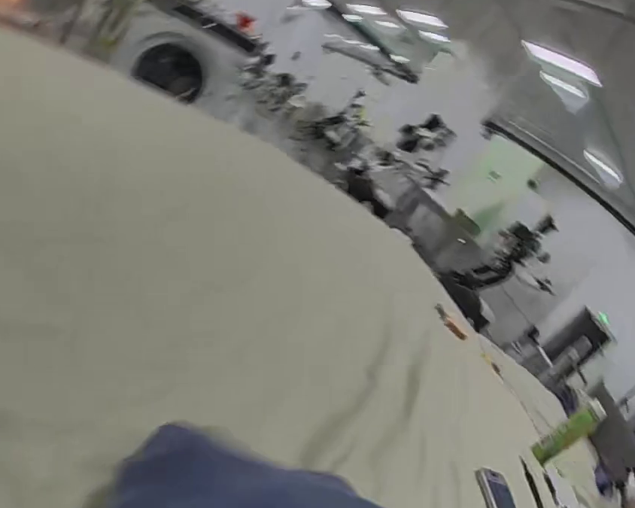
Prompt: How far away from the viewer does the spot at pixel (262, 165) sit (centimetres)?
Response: Its depth is about 92.1 centimetres.

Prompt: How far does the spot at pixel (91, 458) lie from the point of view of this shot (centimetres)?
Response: Depth: 16.7 centimetres.

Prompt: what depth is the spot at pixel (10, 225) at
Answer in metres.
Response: Its depth is about 0.258 metres.

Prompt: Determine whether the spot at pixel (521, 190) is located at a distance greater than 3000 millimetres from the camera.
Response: Yes.

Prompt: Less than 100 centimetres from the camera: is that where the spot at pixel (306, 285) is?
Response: Yes.

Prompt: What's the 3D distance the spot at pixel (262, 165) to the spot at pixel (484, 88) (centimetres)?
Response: I'd say 766.9 centimetres.

